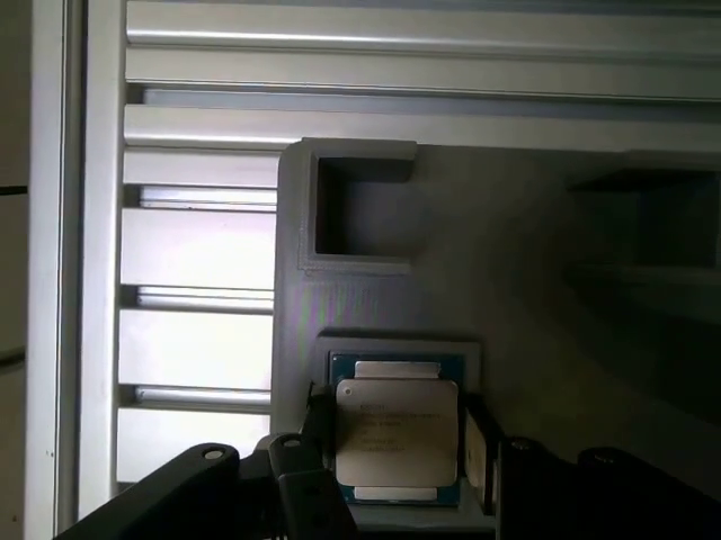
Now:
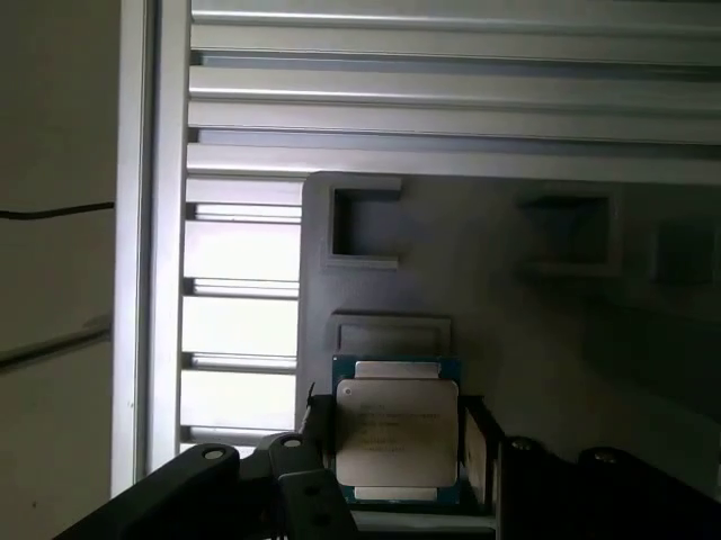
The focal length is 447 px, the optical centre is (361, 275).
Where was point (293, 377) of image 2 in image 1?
[266, 416]
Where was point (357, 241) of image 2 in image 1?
[352, 236]
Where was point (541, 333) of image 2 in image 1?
[601, 361]
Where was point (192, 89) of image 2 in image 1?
[131, 31]
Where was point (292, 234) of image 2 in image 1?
[265, 227]
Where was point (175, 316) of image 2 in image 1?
[110, 336]
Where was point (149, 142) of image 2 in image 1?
[75, 103]
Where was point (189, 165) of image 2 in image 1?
[128, 135]
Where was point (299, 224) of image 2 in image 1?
[274, 213]
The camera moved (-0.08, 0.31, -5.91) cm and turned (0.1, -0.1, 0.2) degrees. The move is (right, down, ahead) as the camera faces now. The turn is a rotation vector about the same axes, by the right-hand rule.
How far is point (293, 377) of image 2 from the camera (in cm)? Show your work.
Match in image 1: (266, 416)
Lens distortion: small
Corrected for the turn = (266, 416) rotated by (-0.1, 0.1, -0.2) degrees = (267, 417)
Parallax in y = 417 − 377 = 40 px
Pixels from centre = 417 − 275 = 142 px
Depth = (focal length × move down − pixels from centre × move ahead) / parallax = (447 × 0.31 − 142 × (-5.91)) / 40 = (138.57 − (-839.22)) / 40 = 977.79 / 40 = 24.4 cm
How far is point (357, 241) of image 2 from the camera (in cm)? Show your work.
Match in image 1: (352, 236)
Lens distortion: small
Corrected for the turn = (352, 236) rotated by (-0.1, 0.1, -0.2) degrees = (353, 237)
Parallax in x = 353 − 357 = -4 px, too small to triangulate
Depth ≈ 22.4 cm
